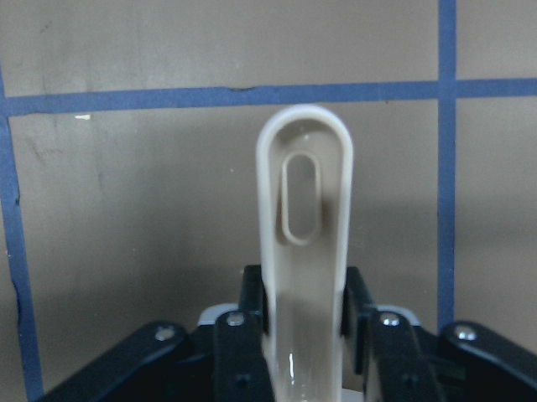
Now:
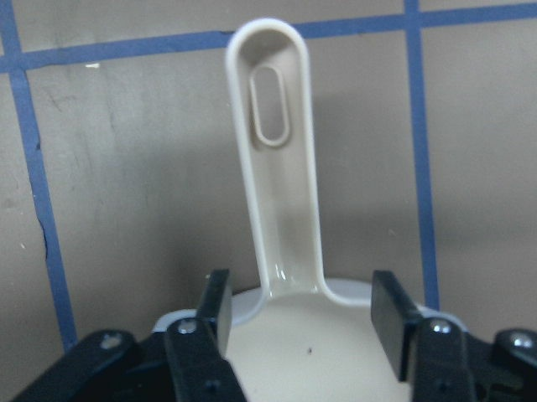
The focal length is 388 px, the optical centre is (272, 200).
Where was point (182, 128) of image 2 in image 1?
[178, 193]
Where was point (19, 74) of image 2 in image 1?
[1, 122]
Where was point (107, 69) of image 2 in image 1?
[99, 121]
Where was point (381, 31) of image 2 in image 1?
[411, 99]
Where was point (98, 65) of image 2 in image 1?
[89, 117]
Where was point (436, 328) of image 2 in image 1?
on the gripper
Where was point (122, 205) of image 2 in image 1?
[105, 273]
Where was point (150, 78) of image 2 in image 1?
[146, 135]
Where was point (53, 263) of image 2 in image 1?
[25, 330]
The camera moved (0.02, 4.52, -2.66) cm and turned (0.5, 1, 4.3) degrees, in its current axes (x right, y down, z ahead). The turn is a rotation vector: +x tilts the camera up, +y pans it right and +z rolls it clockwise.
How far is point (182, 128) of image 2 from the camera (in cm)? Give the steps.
Match in image 1: (178, 193)
Lens distortion: small
With the camera's turn undone = (178, 193) rotated by (-0.5, -1, -4.3) degrees = (171, 204)
Shift in y = 204 - 128 = 76 px
Pixels from centre = 204 - 200 = 4 px
Depth = (focal length * move down - pixels from centre * move ahead) / shift = (388 * 4.52 - 4 * (-2.66)) / 76 = (1753.76 - (-10.64)) / 76 = 1764.4 / 76 = 23.2 cm
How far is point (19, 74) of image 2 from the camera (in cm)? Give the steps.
Match in image 1: (1, 122)
Lens distortion: small
With the camera's turn undone = (1, 122) rotated by (-0.5, -1, -4.3) degrees = (-14, 146)
Shift in y = 146 - 74 = 72 px
Pixels from centre = 146 - 200 = -54 px
Depth = (focal length * move down - pixels from centre * move ahead) / shift = (388 * 4.52 - (-54) * (-2.66)) / 72 = (1753.76 - 143.64) / 72 = 1610.12 / 72 = 22.4 cm
